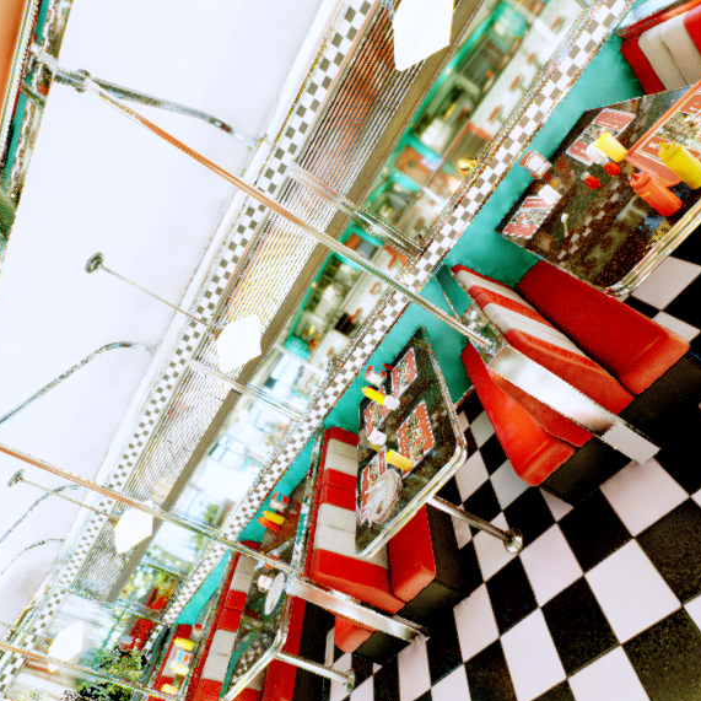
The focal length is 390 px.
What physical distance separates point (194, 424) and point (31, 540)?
2.39 metres

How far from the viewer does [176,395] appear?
3967 mm

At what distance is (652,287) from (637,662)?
2153 mm

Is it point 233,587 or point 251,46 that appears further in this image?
point 233,587

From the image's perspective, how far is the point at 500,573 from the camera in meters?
2.53

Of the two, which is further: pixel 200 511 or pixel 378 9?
pixel 200 511

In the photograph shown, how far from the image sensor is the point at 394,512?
227 centimetres

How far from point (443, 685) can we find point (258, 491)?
2.63 metres

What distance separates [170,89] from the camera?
2090 mm

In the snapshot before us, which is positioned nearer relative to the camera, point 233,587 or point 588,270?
point 588,270

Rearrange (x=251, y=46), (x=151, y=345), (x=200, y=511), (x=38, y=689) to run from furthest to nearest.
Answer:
1. (x=38, y=689)
2. (x=200, y=511)
3. (x=151, y=345)
4. (x=251, y=46)

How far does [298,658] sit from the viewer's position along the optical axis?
322 cm

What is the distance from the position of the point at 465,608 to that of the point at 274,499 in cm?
227

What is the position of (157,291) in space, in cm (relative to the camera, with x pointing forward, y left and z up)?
(333, 160, 49)

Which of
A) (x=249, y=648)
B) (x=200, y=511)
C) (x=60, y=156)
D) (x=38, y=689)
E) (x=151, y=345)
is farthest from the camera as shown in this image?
(x=38, y=689)

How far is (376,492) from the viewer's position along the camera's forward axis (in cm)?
247

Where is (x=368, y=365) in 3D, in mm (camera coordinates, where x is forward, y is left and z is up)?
(3743, -182, -140)

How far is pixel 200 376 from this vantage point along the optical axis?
391 centimetres

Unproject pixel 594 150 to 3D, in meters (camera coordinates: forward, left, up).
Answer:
(2.16, -1.39, 1.14)

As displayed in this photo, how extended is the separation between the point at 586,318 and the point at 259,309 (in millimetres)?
2531

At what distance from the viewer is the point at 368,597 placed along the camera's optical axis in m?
2.70

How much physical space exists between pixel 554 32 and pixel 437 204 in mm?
1323

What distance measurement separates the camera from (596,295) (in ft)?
7.76
